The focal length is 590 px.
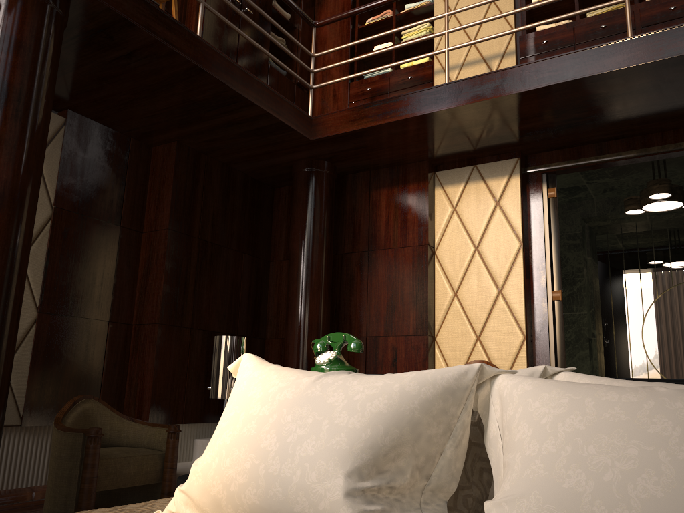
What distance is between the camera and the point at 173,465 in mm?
2907

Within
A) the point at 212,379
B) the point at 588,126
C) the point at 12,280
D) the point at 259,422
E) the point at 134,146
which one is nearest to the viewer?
the point at 259,422

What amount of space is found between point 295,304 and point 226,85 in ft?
4.95

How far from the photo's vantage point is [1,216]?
220 centimetres

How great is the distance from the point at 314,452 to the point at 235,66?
9.30 ft

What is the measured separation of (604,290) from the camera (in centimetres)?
524

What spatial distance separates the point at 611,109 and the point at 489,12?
53.4 inches

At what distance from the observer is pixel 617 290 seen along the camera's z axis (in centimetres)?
518

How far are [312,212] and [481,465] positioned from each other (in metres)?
3.21

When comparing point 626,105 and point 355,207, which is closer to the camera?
point 626,105

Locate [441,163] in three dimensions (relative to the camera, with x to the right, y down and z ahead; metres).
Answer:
(0.70, -0.66, 4.18)

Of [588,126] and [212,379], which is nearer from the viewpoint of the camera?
[212,379]

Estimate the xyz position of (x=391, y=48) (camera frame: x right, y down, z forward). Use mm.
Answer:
(309, -1311, 3731)

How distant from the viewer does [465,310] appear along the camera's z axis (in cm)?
385

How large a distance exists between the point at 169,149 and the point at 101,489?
86.7 inches

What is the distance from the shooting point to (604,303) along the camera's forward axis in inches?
205

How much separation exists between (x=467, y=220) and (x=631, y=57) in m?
1.42

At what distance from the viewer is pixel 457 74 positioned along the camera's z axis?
4258mm

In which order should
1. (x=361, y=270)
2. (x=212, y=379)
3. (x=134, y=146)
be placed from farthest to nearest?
(x=361, y=270) > (x=134, y=146) > (x=212, y=379)

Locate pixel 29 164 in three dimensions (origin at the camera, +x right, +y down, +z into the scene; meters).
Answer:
(-1.22, -0.36, 2.31)

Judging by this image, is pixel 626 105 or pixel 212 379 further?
pixel 626 105

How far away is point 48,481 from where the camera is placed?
8.73 feet

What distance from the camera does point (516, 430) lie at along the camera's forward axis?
2.52ft
